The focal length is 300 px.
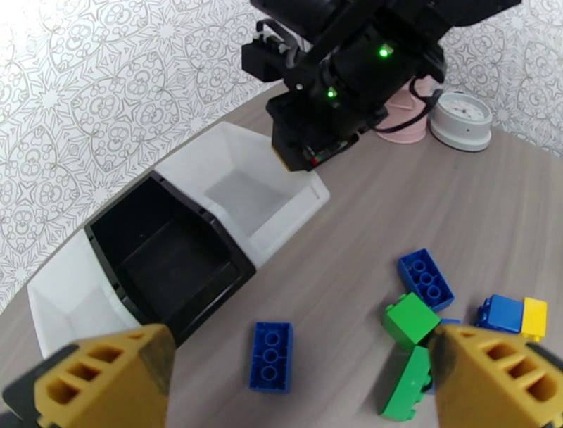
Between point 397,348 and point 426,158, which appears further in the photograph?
point 426,158

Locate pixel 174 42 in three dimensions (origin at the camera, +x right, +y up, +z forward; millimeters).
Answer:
(-225, 302, 448)

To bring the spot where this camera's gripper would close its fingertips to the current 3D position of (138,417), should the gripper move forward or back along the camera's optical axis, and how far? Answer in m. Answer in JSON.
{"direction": "back", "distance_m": 0.031}

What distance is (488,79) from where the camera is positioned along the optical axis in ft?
1.483

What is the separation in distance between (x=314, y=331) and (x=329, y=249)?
9.5 centimetres

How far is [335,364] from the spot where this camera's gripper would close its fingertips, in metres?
0.170

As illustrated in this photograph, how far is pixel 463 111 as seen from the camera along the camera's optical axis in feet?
1.327

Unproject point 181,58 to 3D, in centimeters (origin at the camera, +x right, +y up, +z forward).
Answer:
(-21.6, 28.0, 47.6)

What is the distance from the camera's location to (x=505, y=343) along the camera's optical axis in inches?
2.54

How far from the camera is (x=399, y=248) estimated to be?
0.998 feet

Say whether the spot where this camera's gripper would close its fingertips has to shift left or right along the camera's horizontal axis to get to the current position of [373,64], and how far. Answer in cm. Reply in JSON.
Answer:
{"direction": "right", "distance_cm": 4.7}

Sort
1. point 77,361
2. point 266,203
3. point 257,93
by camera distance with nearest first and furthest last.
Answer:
1. point 77,361
2. point 266,203
3. point 257,93

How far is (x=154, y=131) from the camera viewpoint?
501mm

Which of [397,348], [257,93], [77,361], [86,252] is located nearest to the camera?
[77,361]

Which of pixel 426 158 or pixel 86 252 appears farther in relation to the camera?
pixel 426 158

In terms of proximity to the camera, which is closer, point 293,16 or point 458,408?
point 458,408

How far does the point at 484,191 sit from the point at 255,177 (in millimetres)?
322

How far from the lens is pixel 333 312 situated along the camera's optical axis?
0.265m

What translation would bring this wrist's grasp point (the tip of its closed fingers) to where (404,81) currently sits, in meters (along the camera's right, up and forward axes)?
(0.071, 0.131, 0.083)

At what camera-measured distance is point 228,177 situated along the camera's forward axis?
425 millimetres

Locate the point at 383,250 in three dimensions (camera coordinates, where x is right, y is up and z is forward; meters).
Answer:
(0.096, -0.049, 0.306)

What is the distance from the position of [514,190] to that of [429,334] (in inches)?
10.68

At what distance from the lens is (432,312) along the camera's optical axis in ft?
0.707

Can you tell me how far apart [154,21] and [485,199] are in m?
0.601

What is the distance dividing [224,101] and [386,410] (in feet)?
2.018

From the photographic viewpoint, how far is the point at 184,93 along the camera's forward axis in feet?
1.700

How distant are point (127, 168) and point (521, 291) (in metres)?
0.637
